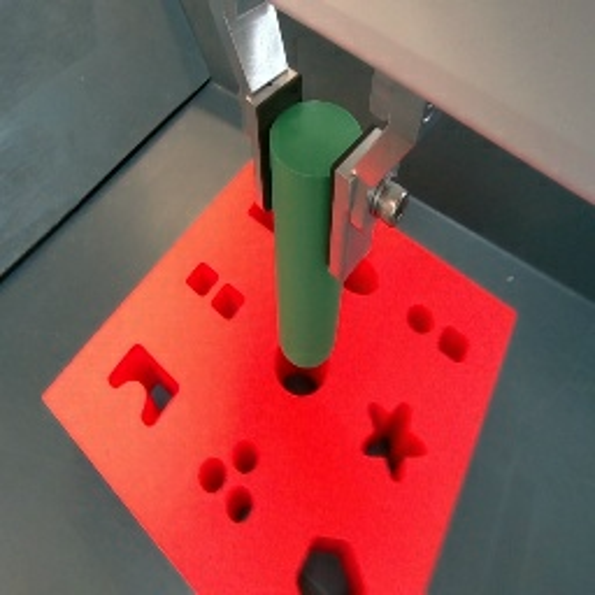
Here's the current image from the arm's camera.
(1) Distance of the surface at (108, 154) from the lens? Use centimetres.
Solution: 37.1 cm.
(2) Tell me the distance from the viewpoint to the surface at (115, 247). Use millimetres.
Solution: 337 mm.
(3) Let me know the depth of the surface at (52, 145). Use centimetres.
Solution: 34.3 cm.
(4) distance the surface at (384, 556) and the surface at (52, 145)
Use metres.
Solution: 0.381 m.
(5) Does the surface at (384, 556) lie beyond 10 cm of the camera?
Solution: Yep.
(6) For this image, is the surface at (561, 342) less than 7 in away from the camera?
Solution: Nope.
